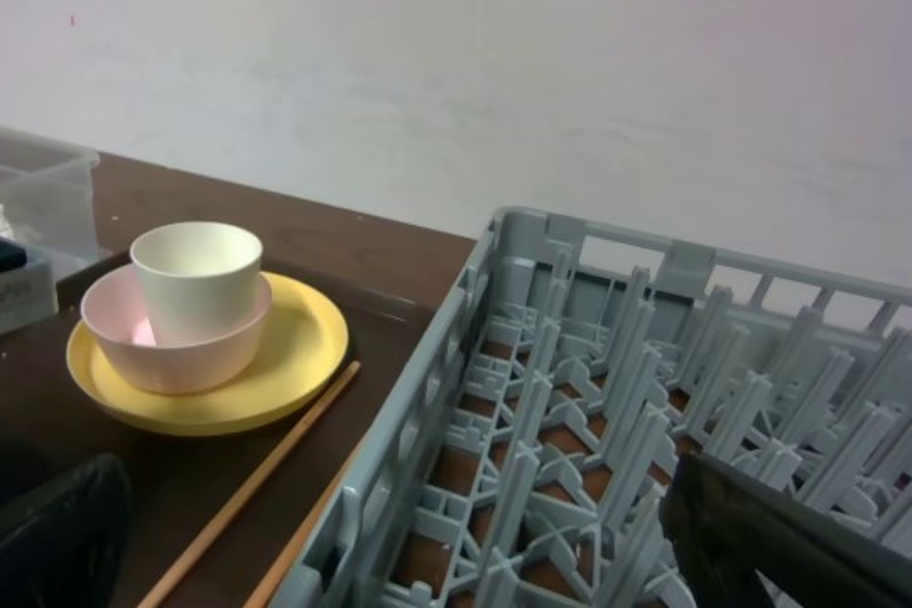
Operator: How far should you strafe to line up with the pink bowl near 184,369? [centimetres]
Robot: 12.4 left
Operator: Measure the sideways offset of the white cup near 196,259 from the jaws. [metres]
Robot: 0.126 left
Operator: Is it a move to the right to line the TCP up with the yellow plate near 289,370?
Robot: nope
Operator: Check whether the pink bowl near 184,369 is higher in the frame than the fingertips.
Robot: yep
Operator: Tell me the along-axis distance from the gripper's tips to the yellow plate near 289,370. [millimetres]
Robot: 251
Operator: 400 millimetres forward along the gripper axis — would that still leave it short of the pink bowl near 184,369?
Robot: nope
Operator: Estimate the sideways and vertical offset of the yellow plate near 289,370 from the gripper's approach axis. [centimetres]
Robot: 7.0 left; 12.8 down
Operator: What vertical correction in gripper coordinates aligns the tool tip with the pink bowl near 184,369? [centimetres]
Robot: 10.2 down
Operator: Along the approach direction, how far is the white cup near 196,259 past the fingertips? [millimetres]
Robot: 261
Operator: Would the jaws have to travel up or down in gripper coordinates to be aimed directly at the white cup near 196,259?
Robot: down
